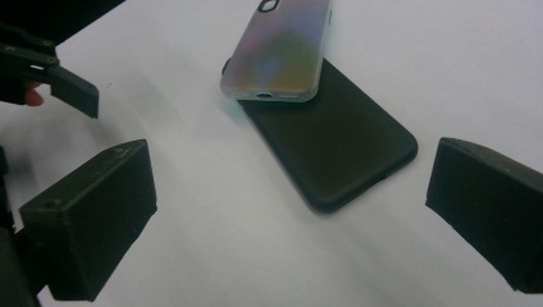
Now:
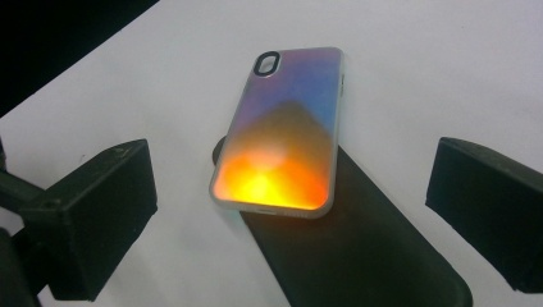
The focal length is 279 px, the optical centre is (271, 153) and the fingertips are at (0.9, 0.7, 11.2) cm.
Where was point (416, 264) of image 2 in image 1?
[379, 127]
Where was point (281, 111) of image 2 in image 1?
[278, 34]
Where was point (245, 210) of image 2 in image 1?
[248, 98]
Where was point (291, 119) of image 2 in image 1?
[286, 38]
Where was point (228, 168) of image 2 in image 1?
[234, 70]
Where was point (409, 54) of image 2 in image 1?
out of view
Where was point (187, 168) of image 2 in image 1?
[199, 86]
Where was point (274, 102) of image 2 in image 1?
[273, 28]
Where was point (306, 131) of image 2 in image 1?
[298, 45]
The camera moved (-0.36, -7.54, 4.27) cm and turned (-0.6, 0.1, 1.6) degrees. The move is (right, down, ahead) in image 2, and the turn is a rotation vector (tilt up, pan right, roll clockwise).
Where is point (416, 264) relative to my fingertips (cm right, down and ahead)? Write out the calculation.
In image 1: (379, 127)
Lens distortion: small
Corrected for the turn = (379, 127) rotated by (0.6, -0.1, -1.6) degrees = (378, 121)
Parallax in y = 121 - 264 = -143 px
Pixels from centre = 121 - 153 = -32 px
Depth = (focal length · move down - pixels from centre · move ahead) / parallax = (279 · (-7.54) - (-32) · 4.27) / (-143) = (-2103.66 - (-136.64)) / (-143) = -1967.02 / (-143) = 13.8 cm
Right of the camera = (x - centre x) · depth / focal length = (416 - 271) · 13.8 / 279 = 7.2 cm
Down from the camera = (y - centre y) · depth / focal length = (264 - 153) · 13.8 / 279 = 5.5 cm
From the fingertips = (right, down, depth) - fingertips = (7.2, 5.5, 13.8) - (0.9, 0.7, 11.2) = (6.3, 4.8, 2.6) cm
Would closing now pinch that exact spot? no
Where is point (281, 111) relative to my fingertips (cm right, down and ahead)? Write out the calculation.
In image 1: (278, 34)
Lens distortion: small
Corrected for the turn = (278, 34) rotated by (0.6, -0.1, -1.6) degrees = (274, 30)
Parallax in y = 30 - 111 = -81 px
Pixels from centre = 30 - 153 = -123 px
Depth = (focal length · move down - pixels from centre · move ahead) / parallax = (279 · (-7.54) - (-123) · 4.27) / (-81) = (-2103.66 - (-525.21)) / (-81) = -1578.45 / (-81) = 19.5 cm
Right of the camera = (x - centre x) · depth / focal length = (281 - 271) · 19.5 / 279 = 0.7 cm
Down from the camera = (y - centre y) · depth / focal length = (111 - 153) · 19.5 / 279 = -2.9 cm
From the fingertips = (right, down, depth) - fingertips = (0.7, -2.9, 19.5) - (0.9, 0.7, 11.2) = (-0.2, -3.6, 8.3) cm
Would closing now pinch that exact spot? no
